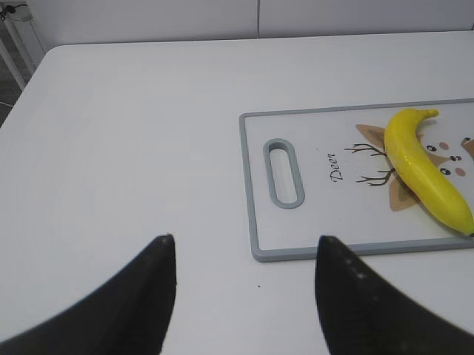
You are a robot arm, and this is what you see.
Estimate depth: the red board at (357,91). not found
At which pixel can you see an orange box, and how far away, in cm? no orange box visible
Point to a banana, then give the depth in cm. (422,166), 40 cm
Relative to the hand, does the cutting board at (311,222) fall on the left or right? right
